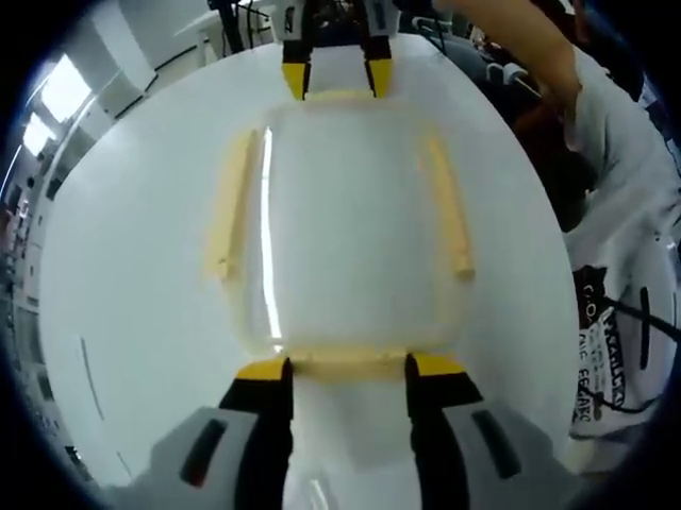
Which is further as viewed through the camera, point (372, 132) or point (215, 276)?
point (372, 132)

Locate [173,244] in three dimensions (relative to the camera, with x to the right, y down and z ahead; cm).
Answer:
(-13.7, -0.7, 14.1)

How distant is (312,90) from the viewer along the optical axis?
181mm

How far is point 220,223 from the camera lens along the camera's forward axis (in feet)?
0.470

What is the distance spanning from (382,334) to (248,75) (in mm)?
322

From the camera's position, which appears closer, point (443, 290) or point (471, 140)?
point (443, 290)

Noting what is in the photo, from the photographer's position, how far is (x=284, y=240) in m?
0.139

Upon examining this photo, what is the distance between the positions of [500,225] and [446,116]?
0.116m

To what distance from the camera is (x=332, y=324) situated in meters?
0.125

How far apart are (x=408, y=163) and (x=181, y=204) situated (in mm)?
188

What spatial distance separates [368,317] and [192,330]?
0.122 metres

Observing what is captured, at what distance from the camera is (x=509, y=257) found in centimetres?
13.2

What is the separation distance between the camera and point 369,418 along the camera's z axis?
0.109 meters

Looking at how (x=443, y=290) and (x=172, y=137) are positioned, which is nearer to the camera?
(x=443, y=290)

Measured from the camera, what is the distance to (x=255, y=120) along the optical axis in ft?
0.563

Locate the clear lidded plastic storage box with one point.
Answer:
(346, 234)

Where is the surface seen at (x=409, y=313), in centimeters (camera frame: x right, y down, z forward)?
(3.7, 3.5, 12.5)

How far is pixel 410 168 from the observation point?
0.497 feet

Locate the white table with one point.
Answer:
(138, 287)
